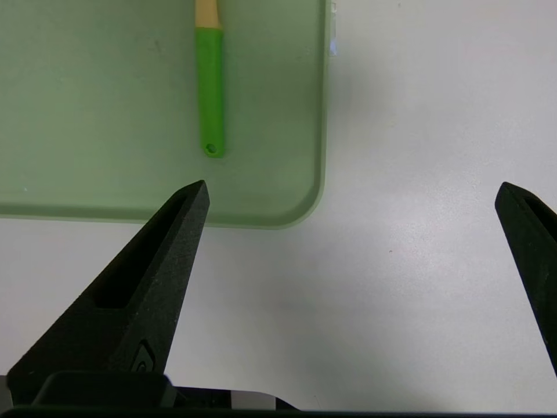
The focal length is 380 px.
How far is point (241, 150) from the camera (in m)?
0.250
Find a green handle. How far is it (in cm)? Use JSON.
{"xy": [208, 35], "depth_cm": 22.1}
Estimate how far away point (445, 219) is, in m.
0.256
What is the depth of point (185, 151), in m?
0.252
